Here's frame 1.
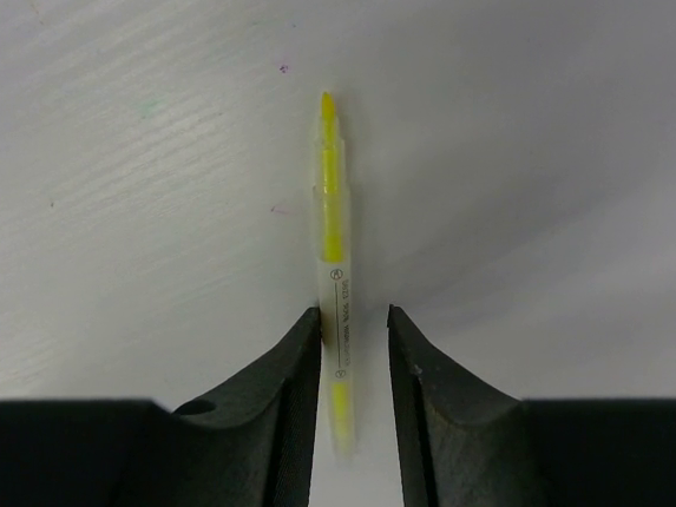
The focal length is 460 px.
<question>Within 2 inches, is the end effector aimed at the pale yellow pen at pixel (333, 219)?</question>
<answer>yep</answer>
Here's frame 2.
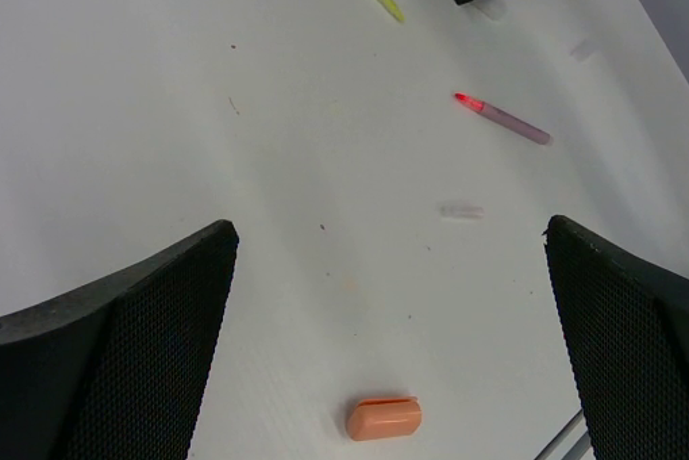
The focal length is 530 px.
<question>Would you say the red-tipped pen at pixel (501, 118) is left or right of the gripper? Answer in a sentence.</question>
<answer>That's right.</answer>
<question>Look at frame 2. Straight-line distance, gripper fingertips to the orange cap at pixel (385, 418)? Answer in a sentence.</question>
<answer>Distance is 7.8 inches.</answer>
